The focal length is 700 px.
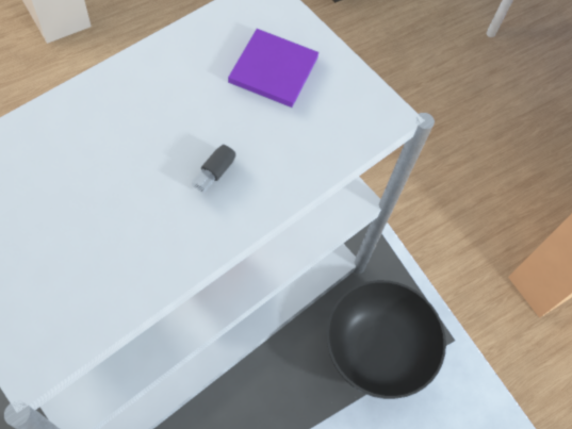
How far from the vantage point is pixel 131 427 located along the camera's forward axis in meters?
0.784

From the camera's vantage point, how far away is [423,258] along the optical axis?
5.845 feet

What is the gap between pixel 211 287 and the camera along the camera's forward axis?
0.690 metres

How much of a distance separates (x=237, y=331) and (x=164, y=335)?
185mm

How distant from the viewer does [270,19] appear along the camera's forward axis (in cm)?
63.4

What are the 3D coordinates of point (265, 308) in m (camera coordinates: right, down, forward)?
(-0.025, 0.114, 0.855)

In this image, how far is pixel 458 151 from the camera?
1.931 metres

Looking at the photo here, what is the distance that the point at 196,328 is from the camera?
2.202ft

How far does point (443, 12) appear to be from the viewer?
2.152 m

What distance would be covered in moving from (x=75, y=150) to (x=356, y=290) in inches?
15.95

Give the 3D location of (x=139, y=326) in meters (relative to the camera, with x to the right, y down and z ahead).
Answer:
(-0.105, 0.080, 0.503)

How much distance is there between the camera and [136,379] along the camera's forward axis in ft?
2.120

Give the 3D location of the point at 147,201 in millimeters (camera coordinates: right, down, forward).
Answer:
(-108, -10, 545)

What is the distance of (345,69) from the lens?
615mm
